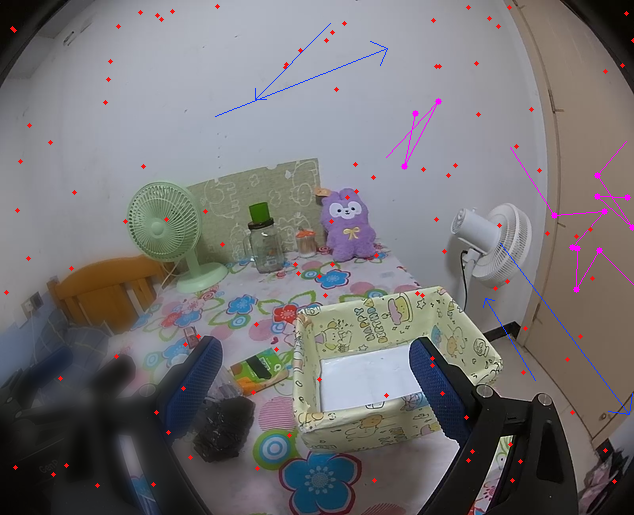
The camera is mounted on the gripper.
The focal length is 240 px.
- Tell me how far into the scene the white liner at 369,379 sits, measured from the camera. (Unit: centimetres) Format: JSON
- {"value_cm": 28.8}
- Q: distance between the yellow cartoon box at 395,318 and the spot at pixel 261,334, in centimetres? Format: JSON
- {"value_cm": 24.2}
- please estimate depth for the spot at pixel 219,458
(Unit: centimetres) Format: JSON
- {"value_cm": 19.7}
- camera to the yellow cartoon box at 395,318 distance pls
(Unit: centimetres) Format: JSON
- {"value_cm": 30.4}
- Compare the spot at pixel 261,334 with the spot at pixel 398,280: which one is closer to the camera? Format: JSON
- {"value": "spot at pixel 261,334"}
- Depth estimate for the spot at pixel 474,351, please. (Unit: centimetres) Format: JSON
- {"value_cm": 20.7}
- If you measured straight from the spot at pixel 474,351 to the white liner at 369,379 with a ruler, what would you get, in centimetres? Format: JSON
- {"value_cm": 13.8}
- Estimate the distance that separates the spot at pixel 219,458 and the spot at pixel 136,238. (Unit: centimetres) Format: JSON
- {"value_cm": 56.4}
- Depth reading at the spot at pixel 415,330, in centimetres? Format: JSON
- {"value_cm": 31.3}
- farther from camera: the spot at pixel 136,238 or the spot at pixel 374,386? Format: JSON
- {"value": "spot at pixel 136,238"}
